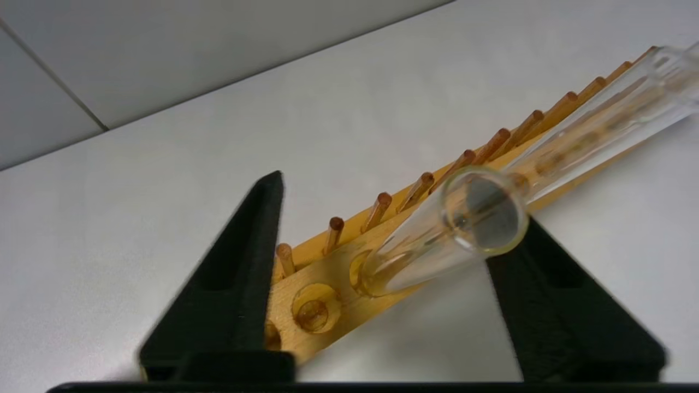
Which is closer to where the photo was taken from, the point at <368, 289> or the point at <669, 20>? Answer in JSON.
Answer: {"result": "point at <368, 289>"}
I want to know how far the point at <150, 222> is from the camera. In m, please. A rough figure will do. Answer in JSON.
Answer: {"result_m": 0.25}
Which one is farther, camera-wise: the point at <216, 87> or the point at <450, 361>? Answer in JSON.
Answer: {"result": "point at <216, 87>"}
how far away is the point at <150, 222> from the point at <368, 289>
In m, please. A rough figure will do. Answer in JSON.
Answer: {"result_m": 0.18}
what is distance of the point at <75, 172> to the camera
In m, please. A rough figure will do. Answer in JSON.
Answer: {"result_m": 0.26}
